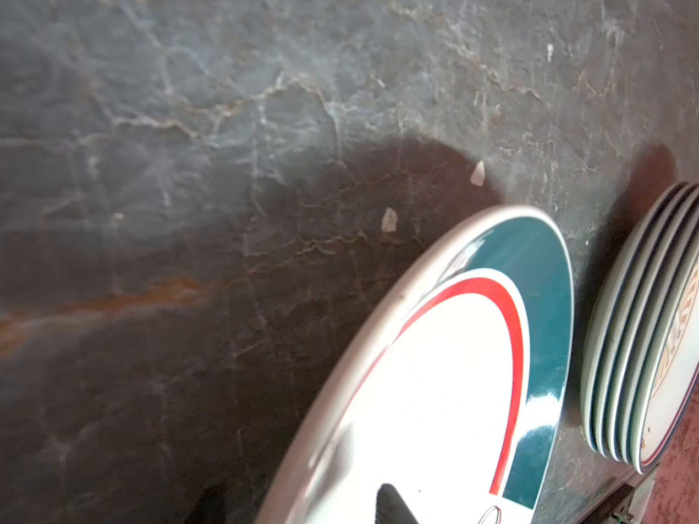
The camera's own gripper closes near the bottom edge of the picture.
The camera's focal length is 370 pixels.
**Looking at the image, does the plate at x=691, y=312 sit to the right of the end effector? (yes/no)**
yes

**Robot, how far forward along the gripper's pointing direction is the plate at x=691, y=312 from your fingertips? [inches] Number only.**
7.3

